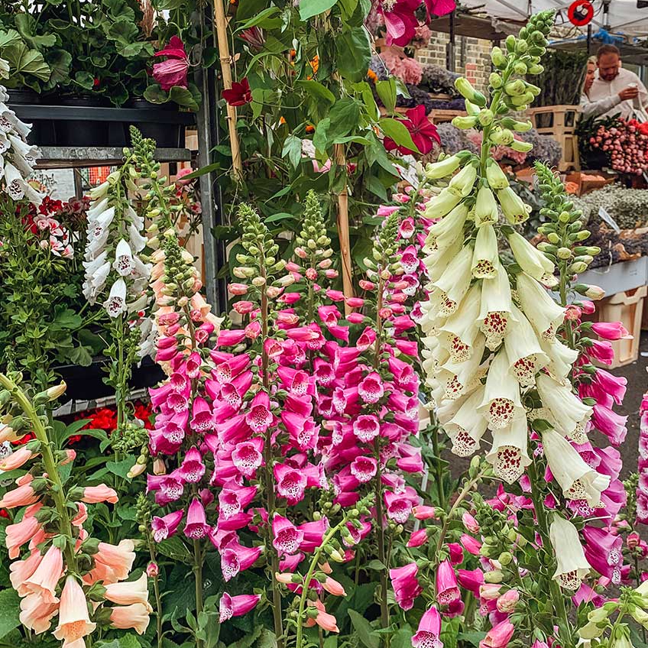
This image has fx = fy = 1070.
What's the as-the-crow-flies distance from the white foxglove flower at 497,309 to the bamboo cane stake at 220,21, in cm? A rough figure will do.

approx. 79 cm

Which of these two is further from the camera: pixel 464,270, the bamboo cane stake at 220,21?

the bamboo cane stake at 220,21

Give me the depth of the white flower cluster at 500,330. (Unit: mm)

approx. 730 mm

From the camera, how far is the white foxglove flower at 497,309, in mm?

approx. 719 mm

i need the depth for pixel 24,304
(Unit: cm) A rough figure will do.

approx. 127 cm

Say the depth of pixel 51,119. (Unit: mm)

approx. 1360 mm

